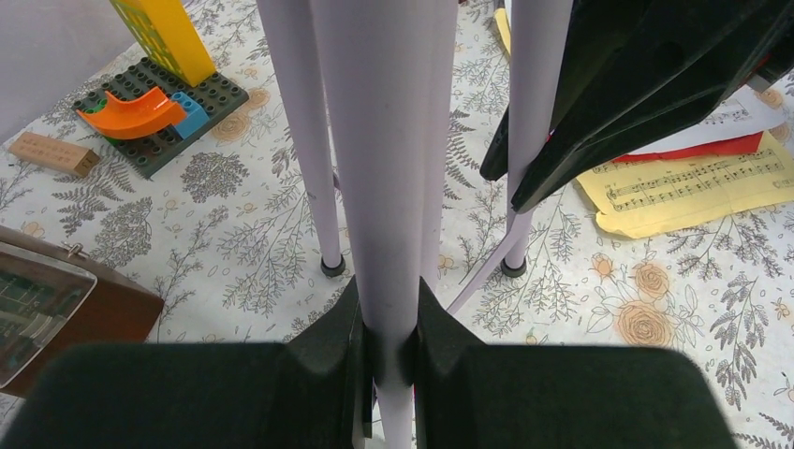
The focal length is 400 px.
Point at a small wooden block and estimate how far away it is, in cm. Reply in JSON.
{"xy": [53, 152], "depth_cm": 37.4}
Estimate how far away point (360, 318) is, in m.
0.10
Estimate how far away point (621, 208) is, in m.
0.35
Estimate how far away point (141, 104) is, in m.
0.36
